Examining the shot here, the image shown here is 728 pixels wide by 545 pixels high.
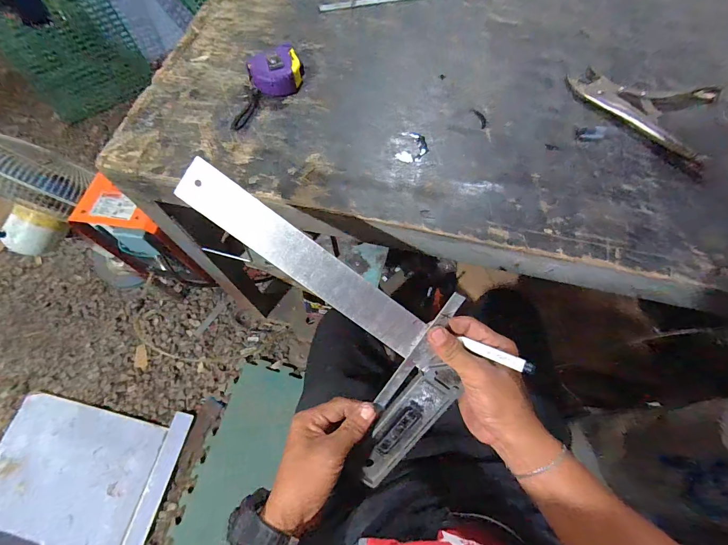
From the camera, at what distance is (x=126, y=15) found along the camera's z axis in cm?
145.4

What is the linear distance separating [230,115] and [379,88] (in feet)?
0.721

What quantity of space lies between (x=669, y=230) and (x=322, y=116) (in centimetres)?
46.9

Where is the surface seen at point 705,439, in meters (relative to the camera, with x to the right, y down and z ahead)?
(0.594, 0.290, 0.597)

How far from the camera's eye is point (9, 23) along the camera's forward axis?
4.259 ft

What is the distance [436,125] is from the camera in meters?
0.481

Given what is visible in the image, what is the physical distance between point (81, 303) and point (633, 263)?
5.072 feet

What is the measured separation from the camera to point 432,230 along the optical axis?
0.412 metres

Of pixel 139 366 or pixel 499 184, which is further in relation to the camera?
pixel 139 366

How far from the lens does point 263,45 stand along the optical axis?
54.2 cm

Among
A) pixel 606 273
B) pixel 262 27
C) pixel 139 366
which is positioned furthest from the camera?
pixel 139 366

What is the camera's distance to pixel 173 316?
3.897 feet

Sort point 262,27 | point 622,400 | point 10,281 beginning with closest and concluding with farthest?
point 262,27
point 622,400
point 10,281

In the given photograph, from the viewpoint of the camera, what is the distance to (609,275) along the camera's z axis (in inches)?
16.18

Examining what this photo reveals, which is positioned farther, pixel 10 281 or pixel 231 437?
pixel 10 281

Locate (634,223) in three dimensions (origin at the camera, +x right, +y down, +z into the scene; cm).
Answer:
(33.4, -6.1, 42.4)

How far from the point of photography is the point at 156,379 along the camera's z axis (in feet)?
3.674

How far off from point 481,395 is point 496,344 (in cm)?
5.4

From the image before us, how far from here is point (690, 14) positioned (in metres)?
0.582

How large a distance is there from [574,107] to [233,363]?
1094 mm

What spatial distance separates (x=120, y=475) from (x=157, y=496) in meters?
0.136

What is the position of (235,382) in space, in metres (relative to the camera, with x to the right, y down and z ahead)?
(-0.401, 0.344, 1.074)

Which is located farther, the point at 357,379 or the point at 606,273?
the point at 357,379
